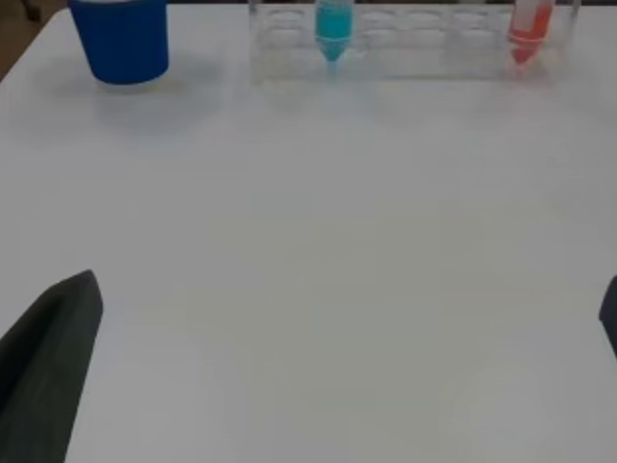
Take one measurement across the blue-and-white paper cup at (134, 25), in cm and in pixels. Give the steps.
Physical span ≈ 6.0 cm
Opposite edges: (78, 25), (165, 25)
Apparent span = 165 - 78 = 87 px
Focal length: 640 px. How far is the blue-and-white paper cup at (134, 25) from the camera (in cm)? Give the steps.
Depth = focal length × physical span / apparent span = 640 × 6.0 / 87 = 44.1 cm
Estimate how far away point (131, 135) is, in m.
0.44
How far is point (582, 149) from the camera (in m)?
0.42
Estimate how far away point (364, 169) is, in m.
0.41
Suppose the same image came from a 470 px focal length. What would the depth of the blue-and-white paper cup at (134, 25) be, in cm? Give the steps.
Depth = focal length × physical span / apparent span = 470 × 6.0 / 87 = 32.4 cm
